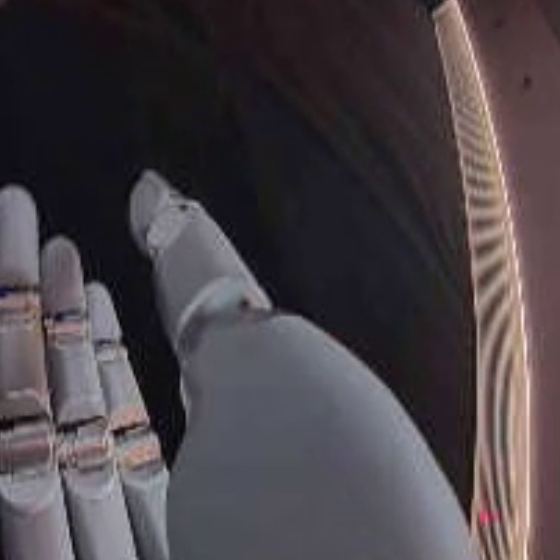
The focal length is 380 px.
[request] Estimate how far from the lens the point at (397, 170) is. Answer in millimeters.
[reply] It's about 1440 mm away.
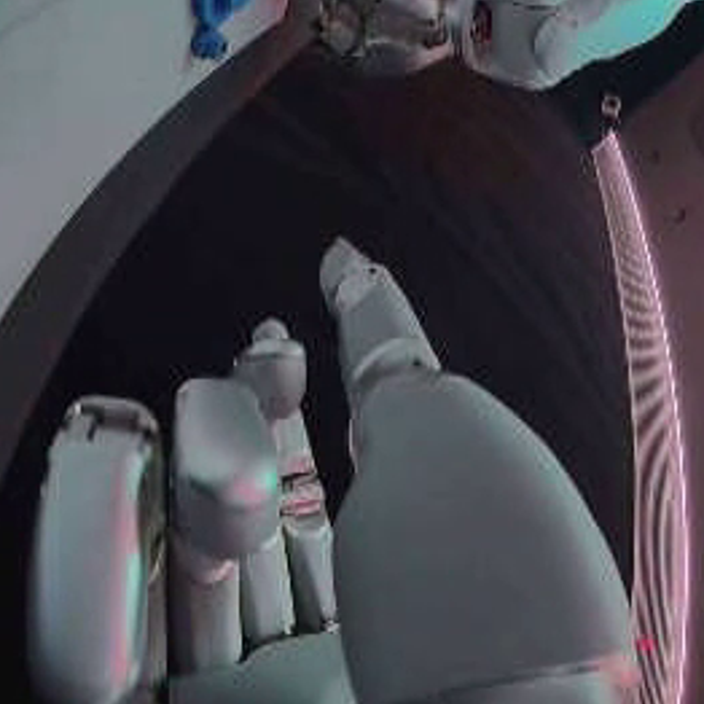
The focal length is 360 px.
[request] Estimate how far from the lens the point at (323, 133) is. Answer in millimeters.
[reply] It's about 965 mm away.
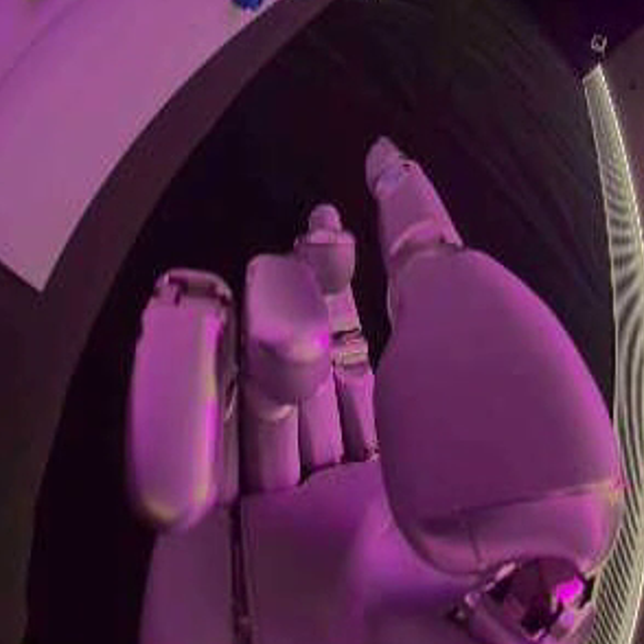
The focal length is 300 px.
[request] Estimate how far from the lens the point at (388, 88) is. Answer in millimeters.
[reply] It's about 844 mm away.
